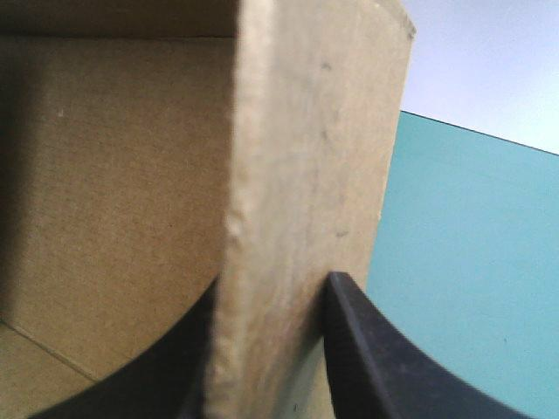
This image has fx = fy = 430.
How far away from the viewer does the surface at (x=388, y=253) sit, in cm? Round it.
43 cm or so.
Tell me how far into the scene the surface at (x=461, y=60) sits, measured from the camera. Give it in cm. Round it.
About 54 cm from the camera.
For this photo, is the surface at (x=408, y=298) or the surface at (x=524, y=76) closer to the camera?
It looks like the surface at (x=408, y=298) is nearer.
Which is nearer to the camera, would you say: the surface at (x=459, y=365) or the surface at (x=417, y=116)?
The surface at (x=459, y=365) sits closer.
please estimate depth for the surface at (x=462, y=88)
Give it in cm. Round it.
52 cm.
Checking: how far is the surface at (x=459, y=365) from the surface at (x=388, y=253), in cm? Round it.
11 cm
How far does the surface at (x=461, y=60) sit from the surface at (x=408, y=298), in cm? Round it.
approx 32 cm
